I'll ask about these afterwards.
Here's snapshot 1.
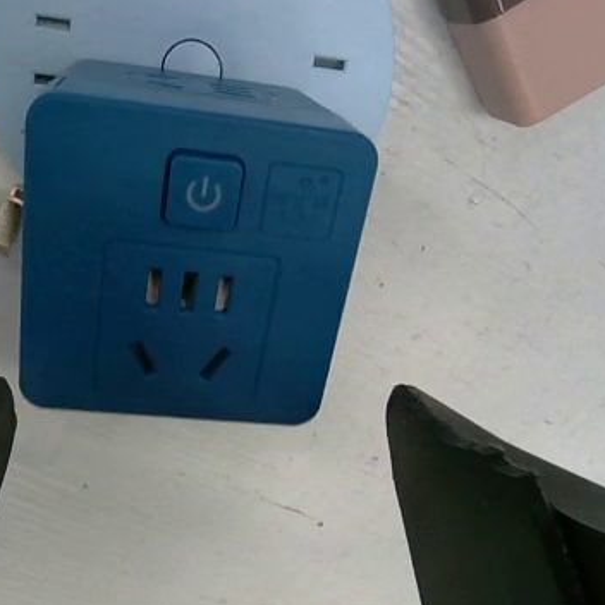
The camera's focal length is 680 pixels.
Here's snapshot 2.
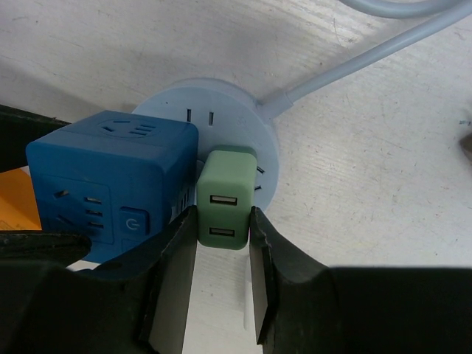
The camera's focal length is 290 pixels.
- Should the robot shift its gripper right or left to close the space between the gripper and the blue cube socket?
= left
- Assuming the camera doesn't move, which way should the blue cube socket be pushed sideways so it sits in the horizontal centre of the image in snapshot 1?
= right
